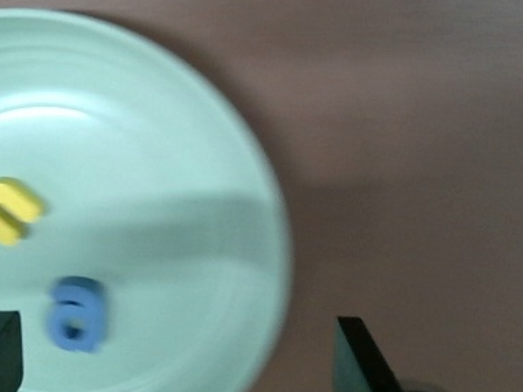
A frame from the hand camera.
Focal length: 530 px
How far are the tips of the gripper jaws from the green plate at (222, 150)? Use cm. Round it. Roughly 8 cm.
